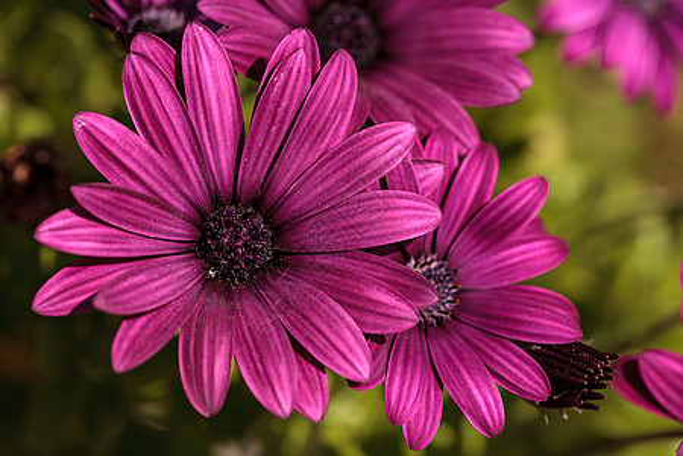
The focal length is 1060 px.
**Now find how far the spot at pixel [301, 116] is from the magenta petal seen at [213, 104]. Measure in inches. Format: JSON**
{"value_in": 0.5}

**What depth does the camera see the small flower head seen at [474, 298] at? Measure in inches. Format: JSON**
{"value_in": 6.9}

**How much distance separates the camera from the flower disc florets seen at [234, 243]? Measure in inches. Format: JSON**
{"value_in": 6.5}

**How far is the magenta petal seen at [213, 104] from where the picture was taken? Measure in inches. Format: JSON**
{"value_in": 6.1}

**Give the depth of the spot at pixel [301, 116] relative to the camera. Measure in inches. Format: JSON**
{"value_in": 6.2}

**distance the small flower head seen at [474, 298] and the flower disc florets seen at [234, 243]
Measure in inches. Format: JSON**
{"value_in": 1.6}

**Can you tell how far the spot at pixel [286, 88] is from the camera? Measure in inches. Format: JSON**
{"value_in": 6.1}

